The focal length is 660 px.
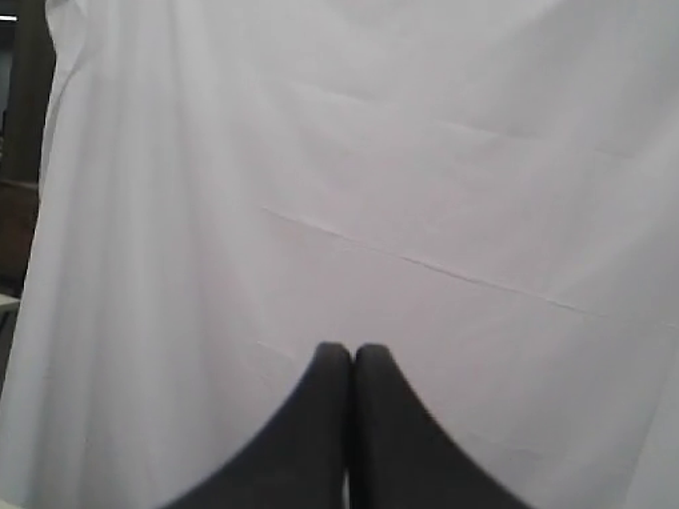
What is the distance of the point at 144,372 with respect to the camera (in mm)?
1312

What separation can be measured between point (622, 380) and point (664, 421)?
3.31 inches

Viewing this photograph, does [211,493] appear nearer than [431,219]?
Yes

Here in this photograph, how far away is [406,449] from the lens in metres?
0.08

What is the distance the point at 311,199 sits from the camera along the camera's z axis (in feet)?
3.92

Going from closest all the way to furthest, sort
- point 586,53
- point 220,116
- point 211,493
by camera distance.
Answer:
point 211,493, point 586,53, point 220,116

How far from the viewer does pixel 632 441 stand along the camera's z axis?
3.465 feet

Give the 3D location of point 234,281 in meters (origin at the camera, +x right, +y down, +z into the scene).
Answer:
(-0.202, 0.052, 1.259)

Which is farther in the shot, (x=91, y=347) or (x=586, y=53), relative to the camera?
(x=91, y=347)

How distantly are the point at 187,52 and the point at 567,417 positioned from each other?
3.086ft

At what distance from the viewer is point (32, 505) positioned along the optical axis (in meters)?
1.41

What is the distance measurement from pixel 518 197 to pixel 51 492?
1.12 meters

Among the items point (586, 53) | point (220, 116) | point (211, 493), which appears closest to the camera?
point (211, 493)

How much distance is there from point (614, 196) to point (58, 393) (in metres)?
1.13

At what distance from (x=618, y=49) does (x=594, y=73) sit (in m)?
0.05

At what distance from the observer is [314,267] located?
1.21m

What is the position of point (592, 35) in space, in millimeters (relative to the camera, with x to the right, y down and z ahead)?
(396, -344, 1024)

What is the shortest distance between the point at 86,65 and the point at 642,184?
3.270ft

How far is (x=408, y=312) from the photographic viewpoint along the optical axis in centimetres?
116.0

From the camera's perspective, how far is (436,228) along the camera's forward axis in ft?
3.69

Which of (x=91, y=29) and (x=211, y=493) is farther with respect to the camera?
(x=91, y=29)

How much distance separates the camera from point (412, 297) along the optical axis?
1154 mm

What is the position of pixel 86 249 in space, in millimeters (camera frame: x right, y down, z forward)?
(-504, -10, 1313)
